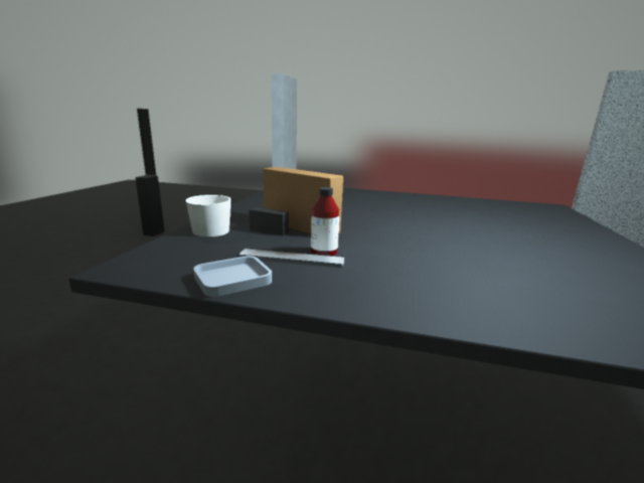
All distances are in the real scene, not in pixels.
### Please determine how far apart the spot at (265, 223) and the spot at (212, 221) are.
about 13 centimetres

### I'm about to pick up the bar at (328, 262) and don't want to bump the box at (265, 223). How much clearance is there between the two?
about 13 centimetres

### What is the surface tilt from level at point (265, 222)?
about 90 deg

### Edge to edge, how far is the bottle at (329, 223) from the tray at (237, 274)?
about 14 centimetres

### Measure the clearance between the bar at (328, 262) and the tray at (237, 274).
about 3 centimetres

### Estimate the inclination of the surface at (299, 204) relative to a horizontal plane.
about 90 deg

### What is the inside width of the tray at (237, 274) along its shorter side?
about 10 centimetres

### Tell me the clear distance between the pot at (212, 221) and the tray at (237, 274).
about 21 centimetres

